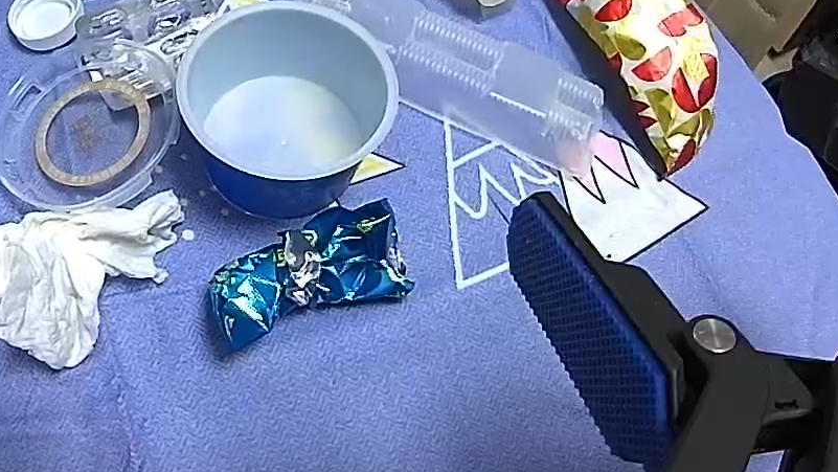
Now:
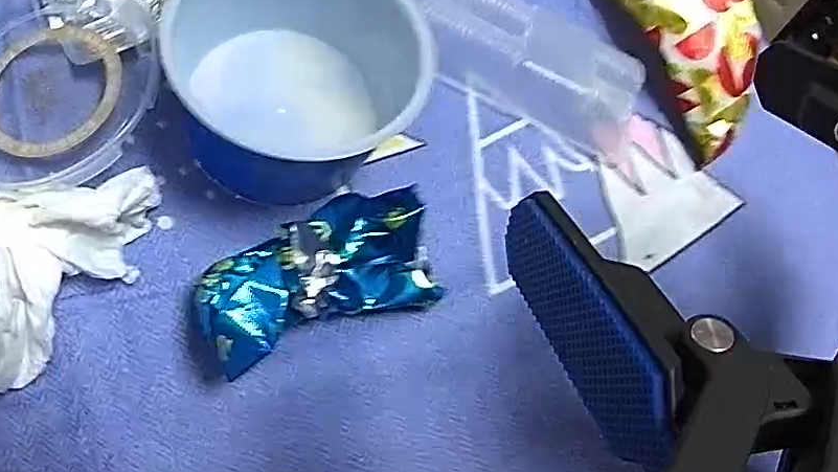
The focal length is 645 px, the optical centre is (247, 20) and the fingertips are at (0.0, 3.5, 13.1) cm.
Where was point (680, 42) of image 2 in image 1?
[638, 66]
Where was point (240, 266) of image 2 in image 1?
[244, 265]
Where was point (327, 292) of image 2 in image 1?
[313, 284]
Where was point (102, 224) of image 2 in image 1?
[136, 236]
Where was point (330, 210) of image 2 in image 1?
[319, 221]
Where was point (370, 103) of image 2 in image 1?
[358, 133]
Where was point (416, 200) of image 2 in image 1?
[386, 210]
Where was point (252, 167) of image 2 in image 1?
[259, 189]
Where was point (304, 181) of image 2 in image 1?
[302, 199]
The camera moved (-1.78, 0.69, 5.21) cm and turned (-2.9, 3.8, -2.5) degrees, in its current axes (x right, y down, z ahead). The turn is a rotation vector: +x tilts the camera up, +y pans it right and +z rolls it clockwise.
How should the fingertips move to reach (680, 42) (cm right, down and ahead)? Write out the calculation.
In image 1: (638, 66)
Lens distortion: too large to triangulate
Depth by eye ≈ 24.2 cm
Right of the camera ≈ 19.4 cm
Down from the camera ≈ 1.0 cm
From the fingertips = (right, down, depth) − fingertips = (19.4, 1.0, 24.2) − (0.0, 3.5, 13.1) = (19.4, -2.5, 11.1) cm
If I closed now, would that point be between the fingertips? no
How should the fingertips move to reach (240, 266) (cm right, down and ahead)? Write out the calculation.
In image 1: (244, 265)
Lens distortion: small
Without the rotation = (244, 265) rotated by (2.9, -3.8, 2.5) degrees = (192, 228)
Parallax in x = 192 − 240 = -48 px
Pixels from centre = 192 − 247 = -55 px
Depth = (focal length × move right − pixels from centre × move ahead) ÷ parallax = (645 × (-1.78) − (-55) × 5.21) ÷ (-48) = (-1148.1 − (-286.55)) ÷ (-48) = -861.55 ÷ (-48) = 17.9 cm
Right of the camera ≈ -0.2 cm
Down from the camera ≈ 7.2 cm
From the fingertips = (right, down, depth) − fingertips = (-0.2, 7.2, 17.9) − (0.0, 3.5, 13.1) = (-0.2, 3.7, 4.8) cm
If I closed now, would that point be between the fingertips? no
